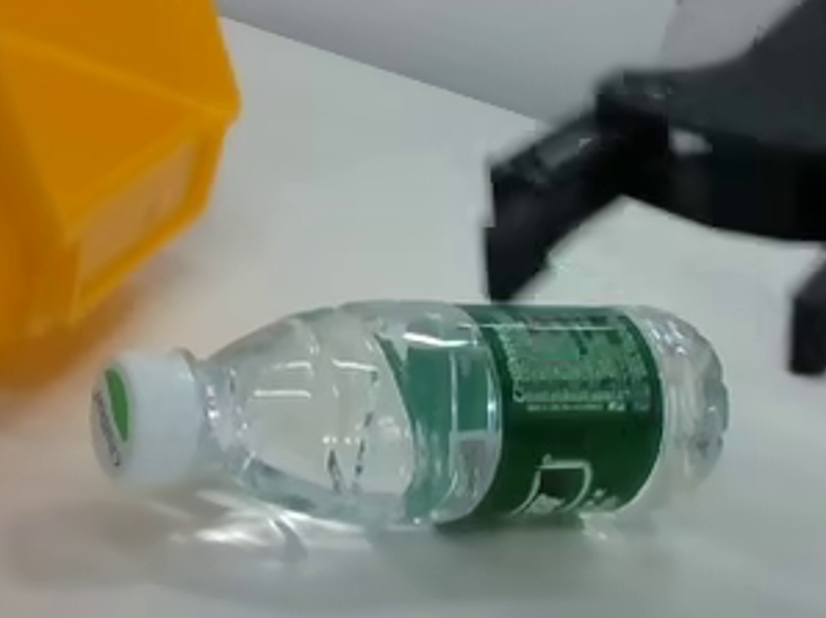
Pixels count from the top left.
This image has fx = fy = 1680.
Name the smaller of the two real objects: the bottle or the white cap seen at (x=145, y=392).
the white cap
Holding the camera still, in which sideways direction must the green label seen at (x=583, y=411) be moved to be centred in the image?
left
Camera stays still; the white cap seen at (x=145, y=392) moves. Right or left to be horizontally centred?
right
Which horizontal direction in the frame leads the white cap seen at (x=145, y=392) to the bottle?
right
